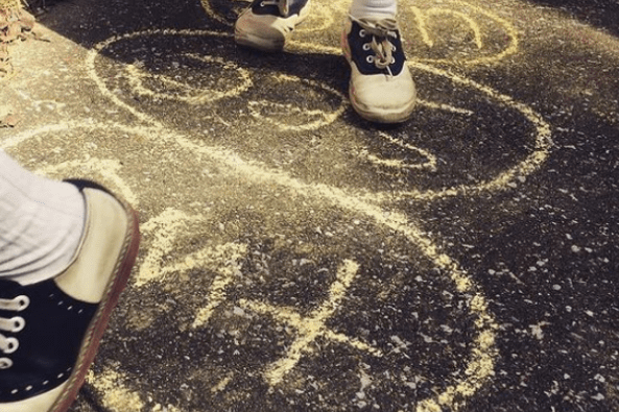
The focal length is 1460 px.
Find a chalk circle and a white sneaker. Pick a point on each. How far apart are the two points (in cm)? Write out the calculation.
Chalk circle: at (318, 108), depth ~ 176.0 cm
White sneaker: at (378, 70), depth ~ 174.4 cm
Gap across the image ~ 8.4 cm
Depth gap = 176.0 - 174.4 = 1.6 cm
Total distance = sqrt(gap across the image**2 + depth gap**2) = sqrt(8.4**2 + 1.6**2) = 8.6 cm
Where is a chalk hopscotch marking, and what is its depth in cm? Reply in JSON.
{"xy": [312, 114], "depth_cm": 174.7}
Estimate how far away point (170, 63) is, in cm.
185.7
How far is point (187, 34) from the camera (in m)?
1.938
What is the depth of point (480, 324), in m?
1.422
